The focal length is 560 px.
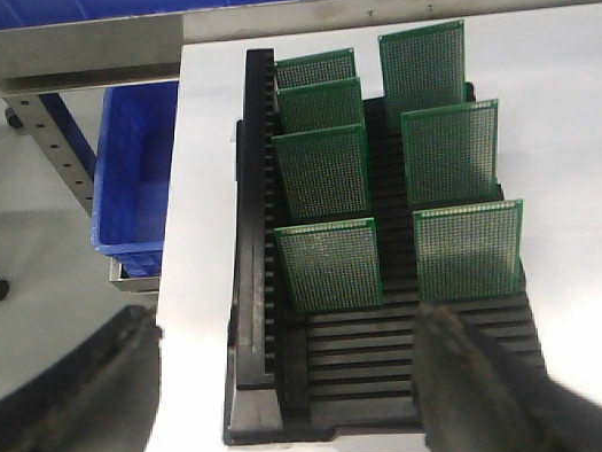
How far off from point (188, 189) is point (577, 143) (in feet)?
1.03

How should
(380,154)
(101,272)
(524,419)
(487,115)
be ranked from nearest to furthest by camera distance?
1. (524,419)
2. (487,115)
3. (380,154)
4. (101,272)

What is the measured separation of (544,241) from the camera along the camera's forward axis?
0.42 m

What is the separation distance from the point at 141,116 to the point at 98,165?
20.8 centimetres

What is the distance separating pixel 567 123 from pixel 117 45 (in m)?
0.42

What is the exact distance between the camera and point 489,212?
32.4cm

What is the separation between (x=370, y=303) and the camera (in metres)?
0.37

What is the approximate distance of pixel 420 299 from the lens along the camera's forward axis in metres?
0.37

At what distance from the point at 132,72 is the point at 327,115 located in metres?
0.30

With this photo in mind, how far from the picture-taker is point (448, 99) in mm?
430

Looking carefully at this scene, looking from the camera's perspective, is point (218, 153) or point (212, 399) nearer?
point (212, 399)

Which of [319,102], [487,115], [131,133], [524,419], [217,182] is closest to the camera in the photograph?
[524,419]

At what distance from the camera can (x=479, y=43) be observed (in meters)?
0.53

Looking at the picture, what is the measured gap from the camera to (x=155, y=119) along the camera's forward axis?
1122 millimetres

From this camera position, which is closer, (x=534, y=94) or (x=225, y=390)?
(x=225, y=390)

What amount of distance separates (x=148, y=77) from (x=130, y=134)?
0.47 meters

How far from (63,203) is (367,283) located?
1234 mm

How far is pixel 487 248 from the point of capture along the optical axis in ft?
1.12

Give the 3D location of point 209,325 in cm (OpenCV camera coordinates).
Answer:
(-6.5, 7.1, 40.0)

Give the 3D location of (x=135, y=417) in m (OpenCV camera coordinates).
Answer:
(-0.030, 0.035, 0.104)

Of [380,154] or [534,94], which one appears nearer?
[380,154]

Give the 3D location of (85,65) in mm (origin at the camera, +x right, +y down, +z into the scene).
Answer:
(-227, -168, 582)

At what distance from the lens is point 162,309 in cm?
40.9
